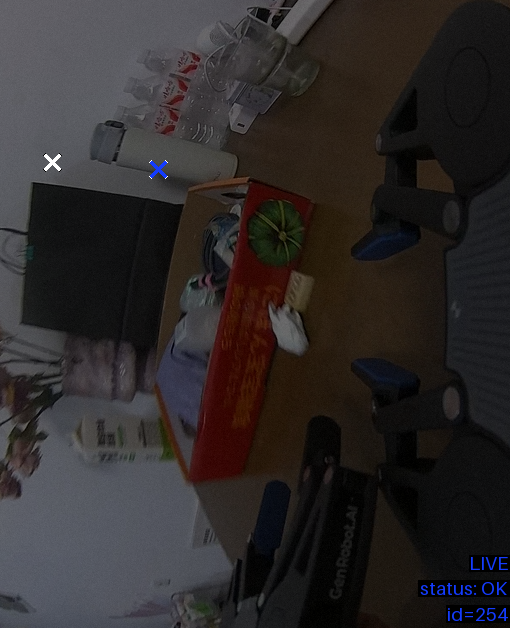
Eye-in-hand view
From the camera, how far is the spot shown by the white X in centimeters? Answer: 45.4 centimeters
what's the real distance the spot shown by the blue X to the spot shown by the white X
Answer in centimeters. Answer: 24.3 centimeters
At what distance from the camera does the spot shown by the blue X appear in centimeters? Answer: 43.4 centimeters
